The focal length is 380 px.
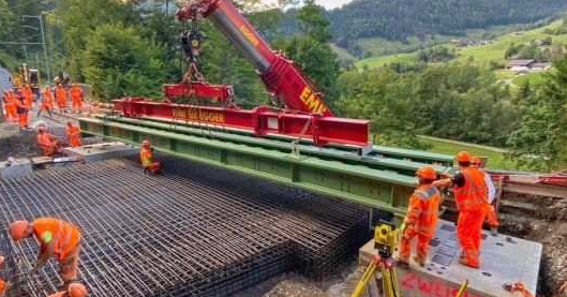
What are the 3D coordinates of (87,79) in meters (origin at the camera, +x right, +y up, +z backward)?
(-11.66, 4.08, -22.00)

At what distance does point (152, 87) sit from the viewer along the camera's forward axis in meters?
21.4

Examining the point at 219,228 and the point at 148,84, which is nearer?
the point at 219,228

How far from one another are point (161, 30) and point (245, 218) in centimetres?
2207

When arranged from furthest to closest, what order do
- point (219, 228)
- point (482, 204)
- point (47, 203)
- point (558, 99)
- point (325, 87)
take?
point (325, 87), point (558, 99), point (47, 203), point (219, 228), point (482, 204)

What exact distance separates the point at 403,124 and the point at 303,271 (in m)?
25.5

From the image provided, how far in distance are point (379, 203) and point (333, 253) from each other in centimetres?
99

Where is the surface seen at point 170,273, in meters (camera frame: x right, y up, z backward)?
(-1.43, -1.59, -4.70)

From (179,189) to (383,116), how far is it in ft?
75.7

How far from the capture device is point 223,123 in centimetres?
802

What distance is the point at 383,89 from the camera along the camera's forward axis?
29.9 metres

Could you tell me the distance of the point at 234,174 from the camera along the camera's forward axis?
909 cm

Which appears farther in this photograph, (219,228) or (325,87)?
(325,87)

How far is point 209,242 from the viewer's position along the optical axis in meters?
5.53

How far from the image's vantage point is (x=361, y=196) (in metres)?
5.72

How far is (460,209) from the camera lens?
14.5ft

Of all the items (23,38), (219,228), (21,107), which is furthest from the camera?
(23,38)

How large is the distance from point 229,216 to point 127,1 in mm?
23308

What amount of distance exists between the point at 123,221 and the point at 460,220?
519cm

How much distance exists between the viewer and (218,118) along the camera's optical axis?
319 inches

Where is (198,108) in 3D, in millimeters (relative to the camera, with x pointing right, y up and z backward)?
(-1858, 864, -8250)

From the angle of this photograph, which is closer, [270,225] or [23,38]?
[270,225]

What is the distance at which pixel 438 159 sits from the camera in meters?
5.73
